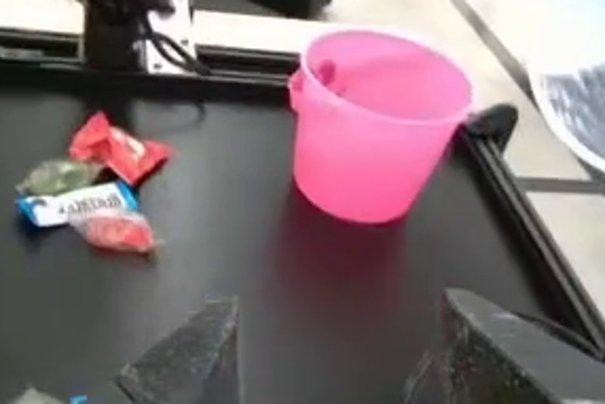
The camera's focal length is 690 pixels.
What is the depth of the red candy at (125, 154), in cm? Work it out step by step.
Actual size ≈ 7.2 cm
Opposite edges: (79, 131), (154, 168)
Apparent size = √((154 − 79)² + (168 − 131)²) = 84 px
Distance from the camera = focal length × actual size ÷ apparent size = 690 × 7.2 ÷ 84 = 59.1 cm
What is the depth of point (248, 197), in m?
0.586
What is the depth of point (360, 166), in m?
0.543
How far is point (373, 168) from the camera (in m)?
0.542
